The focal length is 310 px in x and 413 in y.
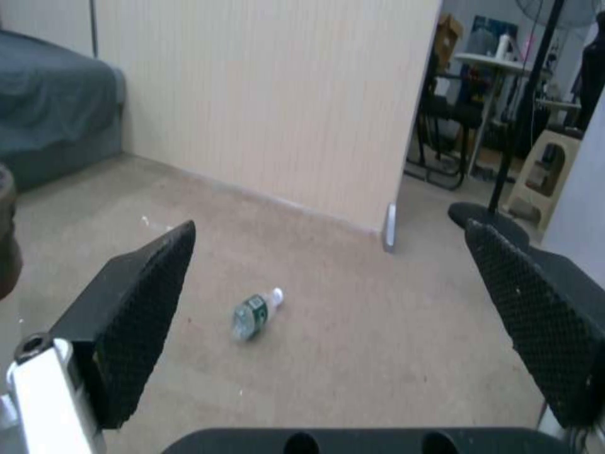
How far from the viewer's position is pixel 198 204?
3.923 feet

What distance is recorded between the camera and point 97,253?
845 millimetres

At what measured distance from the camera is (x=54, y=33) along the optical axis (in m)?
1.354

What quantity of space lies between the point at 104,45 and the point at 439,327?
1.561 m

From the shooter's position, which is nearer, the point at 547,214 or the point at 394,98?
the point at 394,98

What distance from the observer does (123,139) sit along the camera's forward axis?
1452 mm

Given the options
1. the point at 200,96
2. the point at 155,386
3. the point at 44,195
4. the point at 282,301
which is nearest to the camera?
the point at 155,386

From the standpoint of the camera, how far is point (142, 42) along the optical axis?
4.244ft

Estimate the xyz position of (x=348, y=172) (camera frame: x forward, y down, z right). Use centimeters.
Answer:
(128.4, -17.1, 19.0)

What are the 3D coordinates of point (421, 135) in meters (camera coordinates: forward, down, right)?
(2.739, -0.612, 1.061)

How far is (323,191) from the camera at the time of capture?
133.2 centimetres

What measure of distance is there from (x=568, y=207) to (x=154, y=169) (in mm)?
1903

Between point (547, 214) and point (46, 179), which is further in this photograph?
point (547, 214)

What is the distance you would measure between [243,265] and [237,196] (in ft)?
1.475

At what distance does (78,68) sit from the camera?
111.8 cm

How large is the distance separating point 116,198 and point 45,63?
39.9cm

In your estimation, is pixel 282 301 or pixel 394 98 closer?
pixel 282 301

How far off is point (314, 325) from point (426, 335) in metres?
0.313

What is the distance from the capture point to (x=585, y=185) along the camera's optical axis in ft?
4.356

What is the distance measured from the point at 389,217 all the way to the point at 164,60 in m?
1.073

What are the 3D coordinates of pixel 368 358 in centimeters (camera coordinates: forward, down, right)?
(72.6, 23.3, 15.7)

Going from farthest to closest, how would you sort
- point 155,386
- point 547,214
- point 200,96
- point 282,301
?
point 547,214, point 200,96, point 282,301, point 155,386

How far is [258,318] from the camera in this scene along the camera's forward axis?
68.5 cm
